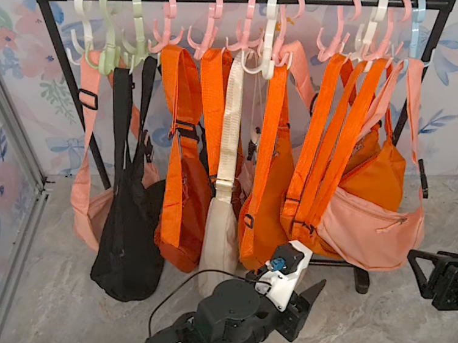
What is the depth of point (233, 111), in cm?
78.7
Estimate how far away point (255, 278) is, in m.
0.647
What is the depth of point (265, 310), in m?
0.615
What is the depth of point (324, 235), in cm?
91.1
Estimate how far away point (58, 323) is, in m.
0.974
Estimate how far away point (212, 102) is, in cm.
79.6
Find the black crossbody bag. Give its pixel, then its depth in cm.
(127, 252), 84.3 cm
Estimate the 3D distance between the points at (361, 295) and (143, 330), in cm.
48.3
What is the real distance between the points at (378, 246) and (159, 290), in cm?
48.7
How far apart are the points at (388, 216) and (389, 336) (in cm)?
25.2
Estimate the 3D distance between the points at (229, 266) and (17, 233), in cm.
63.3
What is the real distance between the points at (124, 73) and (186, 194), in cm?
33.4
